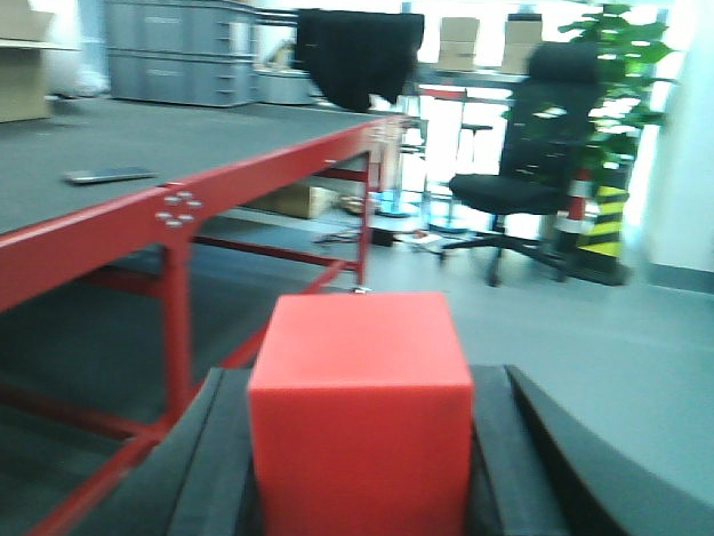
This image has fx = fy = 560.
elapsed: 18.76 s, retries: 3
Camera-to-table seen at (x=95, y=240) range? (in m) Leave out the unit. 0.99
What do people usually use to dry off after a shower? A towel
Give the depth of the surface at (x=171, y=300) relative to the camera. (in m) Leave out the unit. 1.23
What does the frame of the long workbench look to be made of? Painted metal
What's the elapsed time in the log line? The elapsed time is 18.76 s.
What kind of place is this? An indoor workshop or lab
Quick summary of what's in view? A red block-shaped object is close to the camera, with a long red-framed workbench, an office chair and a leafy plant behind it.
Please tell me whether the block seen at (x=359, y=413) or the floor seen at (x=631, y=340) is farther from the camera. floor
